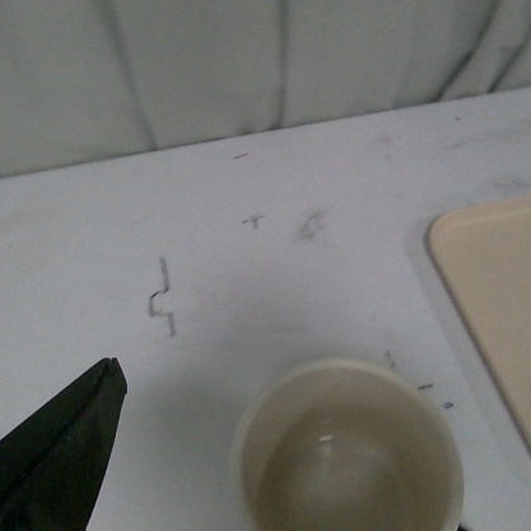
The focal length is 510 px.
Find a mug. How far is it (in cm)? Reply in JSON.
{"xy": [349, 459], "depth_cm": 29.1}
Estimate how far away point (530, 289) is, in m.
0.35
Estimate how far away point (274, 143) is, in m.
0.47
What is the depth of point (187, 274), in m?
0.38
